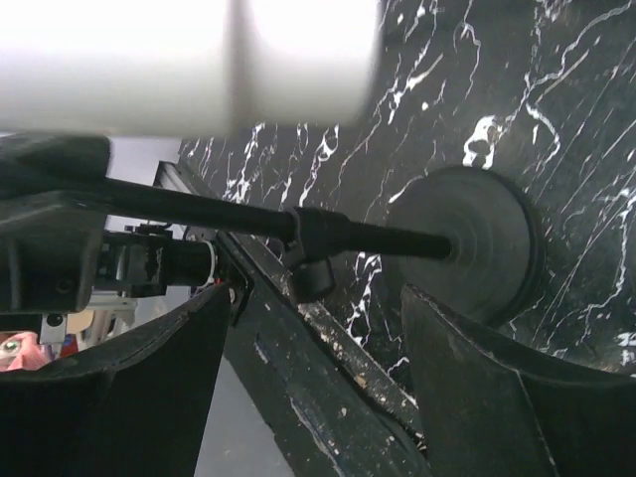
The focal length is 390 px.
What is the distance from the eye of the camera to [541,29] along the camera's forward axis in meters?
0.242

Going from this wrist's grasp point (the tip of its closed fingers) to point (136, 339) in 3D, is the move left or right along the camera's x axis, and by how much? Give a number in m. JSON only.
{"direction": "left", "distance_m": 0.041}

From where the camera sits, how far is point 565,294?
21.7 cm

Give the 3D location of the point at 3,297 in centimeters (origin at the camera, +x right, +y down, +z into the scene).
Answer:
(-12.1, 2.1, 14.8)

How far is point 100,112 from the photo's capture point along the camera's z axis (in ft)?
0.327

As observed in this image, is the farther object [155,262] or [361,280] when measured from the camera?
[155,262]

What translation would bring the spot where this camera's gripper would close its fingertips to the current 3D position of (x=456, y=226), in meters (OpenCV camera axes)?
(0.093, -0.031, 0.110)

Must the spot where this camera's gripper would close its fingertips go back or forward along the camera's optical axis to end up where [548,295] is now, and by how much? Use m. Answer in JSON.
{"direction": "forward", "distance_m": 0.075}

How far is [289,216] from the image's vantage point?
0.167 metres

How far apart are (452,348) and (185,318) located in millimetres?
69

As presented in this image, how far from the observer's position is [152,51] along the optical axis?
0.090m

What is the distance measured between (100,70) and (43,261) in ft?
0.289

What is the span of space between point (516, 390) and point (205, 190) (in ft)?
1.891

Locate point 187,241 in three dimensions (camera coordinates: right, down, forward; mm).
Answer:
(-168, -1, 499)

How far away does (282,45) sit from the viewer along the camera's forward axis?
100mm

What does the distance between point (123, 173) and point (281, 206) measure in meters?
0.434

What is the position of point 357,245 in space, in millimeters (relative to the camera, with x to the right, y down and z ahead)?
(19, 2, 192)

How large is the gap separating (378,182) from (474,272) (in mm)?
120

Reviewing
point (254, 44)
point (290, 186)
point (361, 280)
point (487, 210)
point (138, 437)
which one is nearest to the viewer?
point (138, 437)

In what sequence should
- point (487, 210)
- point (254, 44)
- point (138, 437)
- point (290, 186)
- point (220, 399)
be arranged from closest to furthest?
point (138, 437) < point (254, 44) < point (487, 210) < point (290, 186) < point (220, 399)

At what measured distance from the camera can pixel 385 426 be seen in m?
0.306

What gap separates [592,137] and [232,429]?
460mm

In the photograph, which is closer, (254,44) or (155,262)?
(254,44)

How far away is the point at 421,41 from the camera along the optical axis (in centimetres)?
31.2

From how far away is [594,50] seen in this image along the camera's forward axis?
21.9cm

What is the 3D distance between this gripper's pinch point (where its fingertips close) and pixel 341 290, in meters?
0.206

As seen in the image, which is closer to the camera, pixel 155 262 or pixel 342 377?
pixel 342 377
